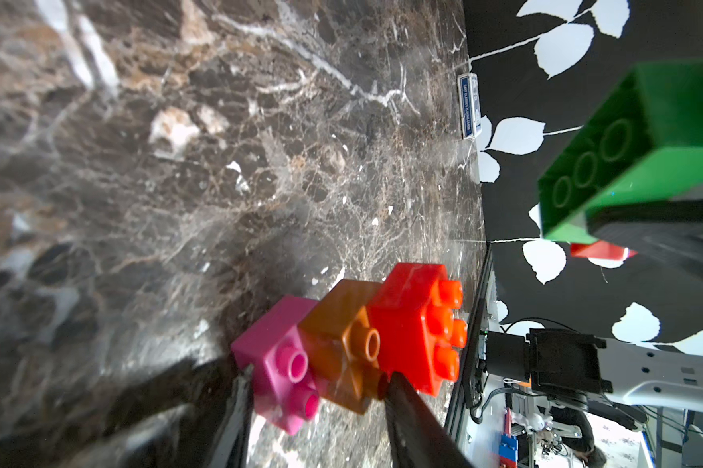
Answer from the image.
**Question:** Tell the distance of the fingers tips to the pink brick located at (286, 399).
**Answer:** About 1.1 centimeters.

